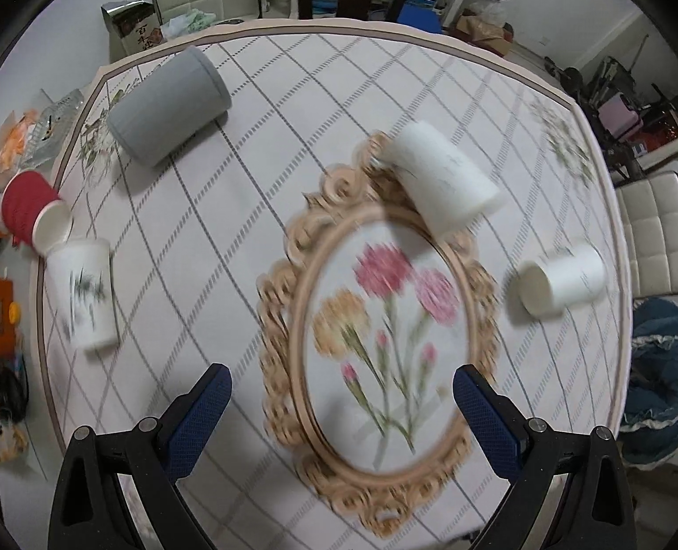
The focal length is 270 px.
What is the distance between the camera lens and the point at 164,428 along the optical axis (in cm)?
6.2

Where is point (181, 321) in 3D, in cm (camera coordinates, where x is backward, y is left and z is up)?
(-19.9, 13.2, -3.7)

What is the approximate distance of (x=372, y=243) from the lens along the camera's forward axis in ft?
0.732

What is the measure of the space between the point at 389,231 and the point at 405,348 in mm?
99

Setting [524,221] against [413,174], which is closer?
[413,174]

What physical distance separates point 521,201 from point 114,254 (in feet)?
1.416

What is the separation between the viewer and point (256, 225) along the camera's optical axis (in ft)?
0.708

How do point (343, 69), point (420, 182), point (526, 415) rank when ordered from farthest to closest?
point (343, 69)
point (526, 415)
point (420, 182)

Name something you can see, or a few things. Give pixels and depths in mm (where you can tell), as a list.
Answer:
- white leaf-print cup (85, 294)
- patterned tablecloth (238, 263): 210 mm
- grey cup (167, 107): 158 mm

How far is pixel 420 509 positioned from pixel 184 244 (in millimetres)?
345

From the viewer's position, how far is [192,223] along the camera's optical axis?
0.691ft

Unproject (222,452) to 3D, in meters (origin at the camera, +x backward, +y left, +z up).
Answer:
(-0.187, 0.104, -0.155)

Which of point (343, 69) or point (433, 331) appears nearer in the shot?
point (433, 331)

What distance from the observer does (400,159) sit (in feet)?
0.643

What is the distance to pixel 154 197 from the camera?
210 millimetres

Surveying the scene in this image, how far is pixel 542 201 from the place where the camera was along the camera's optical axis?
254mm

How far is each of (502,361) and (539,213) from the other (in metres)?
0.177

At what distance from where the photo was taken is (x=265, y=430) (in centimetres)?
19.4
